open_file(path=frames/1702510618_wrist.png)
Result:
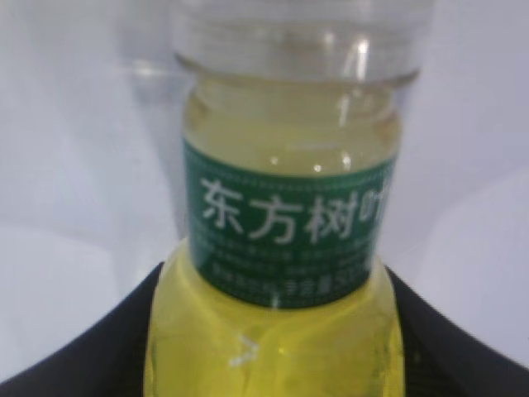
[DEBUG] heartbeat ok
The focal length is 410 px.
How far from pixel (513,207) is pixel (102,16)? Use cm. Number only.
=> 13.5
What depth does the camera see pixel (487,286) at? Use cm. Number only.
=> 15.7
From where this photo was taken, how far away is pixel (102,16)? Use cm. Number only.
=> 9.6
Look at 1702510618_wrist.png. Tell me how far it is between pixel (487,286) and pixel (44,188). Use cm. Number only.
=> 15.9
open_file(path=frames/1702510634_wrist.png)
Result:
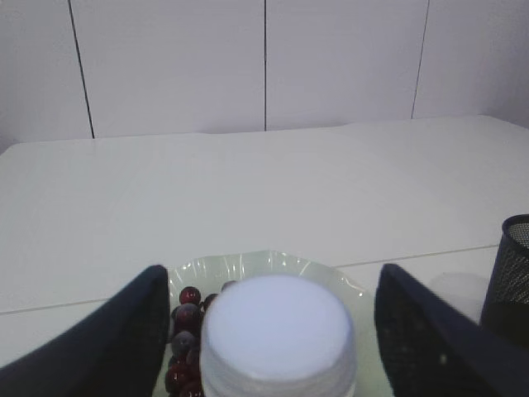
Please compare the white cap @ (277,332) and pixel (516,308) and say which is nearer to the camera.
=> white cap @ (277,332)
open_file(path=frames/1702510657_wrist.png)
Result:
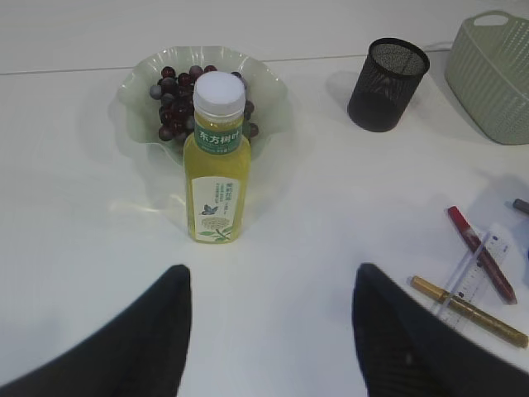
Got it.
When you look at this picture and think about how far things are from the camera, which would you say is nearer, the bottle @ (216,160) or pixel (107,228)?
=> bottle @ (216,160)
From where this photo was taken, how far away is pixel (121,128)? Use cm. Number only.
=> 54.6
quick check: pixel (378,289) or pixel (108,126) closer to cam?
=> pixel (378,289)
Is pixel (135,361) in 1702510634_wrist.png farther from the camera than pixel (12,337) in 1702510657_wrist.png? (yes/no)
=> no
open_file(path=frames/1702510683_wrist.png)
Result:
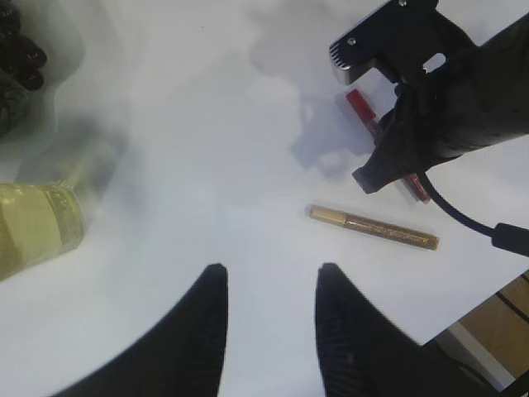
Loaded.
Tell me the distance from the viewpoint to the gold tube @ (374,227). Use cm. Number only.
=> 38.6
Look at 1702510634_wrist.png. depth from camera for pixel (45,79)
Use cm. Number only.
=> 86.2
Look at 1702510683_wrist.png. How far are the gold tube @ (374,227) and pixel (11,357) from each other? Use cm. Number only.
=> 34.0
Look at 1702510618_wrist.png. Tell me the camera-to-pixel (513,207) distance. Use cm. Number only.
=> 13.6
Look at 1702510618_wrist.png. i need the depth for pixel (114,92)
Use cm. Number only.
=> 10.7
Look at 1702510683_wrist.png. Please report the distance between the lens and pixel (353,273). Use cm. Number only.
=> 39.2
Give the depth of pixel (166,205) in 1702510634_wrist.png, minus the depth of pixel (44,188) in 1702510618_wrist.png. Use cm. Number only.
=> 50.5
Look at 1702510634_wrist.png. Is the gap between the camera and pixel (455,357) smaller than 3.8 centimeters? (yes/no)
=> no
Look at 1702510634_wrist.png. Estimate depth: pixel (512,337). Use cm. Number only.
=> 34.5
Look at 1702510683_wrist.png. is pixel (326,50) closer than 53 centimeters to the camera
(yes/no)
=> yes
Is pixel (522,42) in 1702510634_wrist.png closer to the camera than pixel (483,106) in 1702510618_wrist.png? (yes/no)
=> no
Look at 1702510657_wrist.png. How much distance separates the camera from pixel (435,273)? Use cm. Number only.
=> 47.3
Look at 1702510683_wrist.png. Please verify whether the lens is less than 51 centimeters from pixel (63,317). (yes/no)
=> yes
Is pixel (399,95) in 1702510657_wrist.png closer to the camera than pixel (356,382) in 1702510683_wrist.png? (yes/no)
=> no
